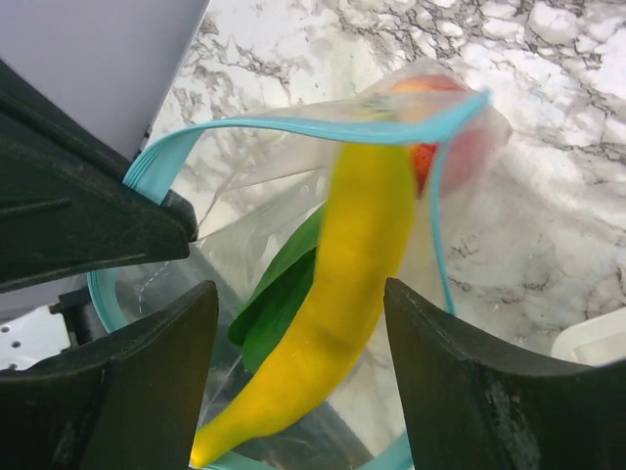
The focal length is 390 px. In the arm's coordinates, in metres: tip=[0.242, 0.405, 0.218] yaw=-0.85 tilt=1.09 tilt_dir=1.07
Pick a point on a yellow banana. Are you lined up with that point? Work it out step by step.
Yellow banana: at (272, 399)
Where the gripper would land if it went straight down: (442, 281)
Error right in the picture ≈ -0.027 m
Error up in the picture ≈ -0.050 m
Picture right, in the arm's axes = (cos(yaw), sin(yaw)) = (cos(-0.85), sin(-0.85)) = (0.660, -0.751)
Picture up, in the arm's axes = (-sin(yaw), cos(yaw)) = (0.751, 0.660)
Move = error right · picture right + error up · picture up = -0.027 · (0.660, -0.751) + (-0.050) · (0.751, 0.660) = (-0.055, -0.013) m
Target = tip + move = (0.242, 0.405) + (-0.055, -0.013) = (0.187, 0.392) m
Distance to move = √((-0.055)² + (-0.013)²) = 0.057 m
Lined up (within 0.02 m)? 0.057 ≥ 0.02, so no
